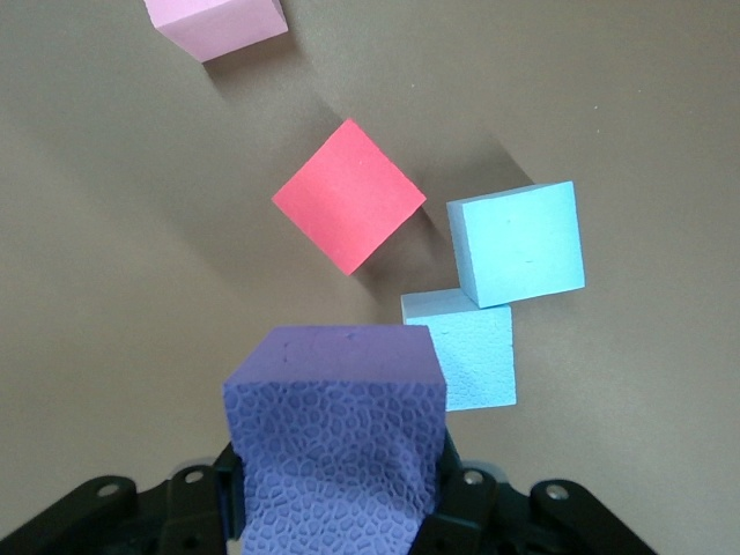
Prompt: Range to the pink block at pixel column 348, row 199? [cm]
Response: 24.4 centimetres

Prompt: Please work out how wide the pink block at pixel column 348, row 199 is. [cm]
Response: 6.0 centimetres

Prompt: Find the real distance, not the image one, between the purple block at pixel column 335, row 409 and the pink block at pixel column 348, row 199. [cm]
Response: 14.5 centimetres

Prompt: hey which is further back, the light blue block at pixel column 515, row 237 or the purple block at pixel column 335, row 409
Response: the light blue block

